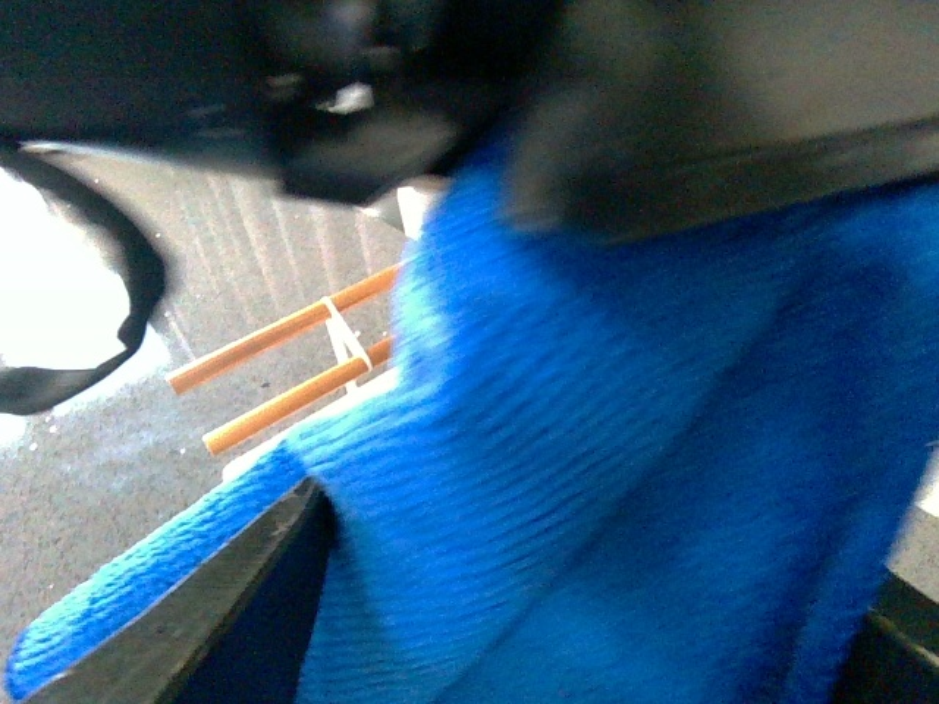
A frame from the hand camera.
Turn this picture through a full turn: is the bars at (301, 398) then on the left or right of it? Answer: left
To slide the towel at (616, 486) away from the centre of the photo, which side of it should you push on, left or right? Answer: left
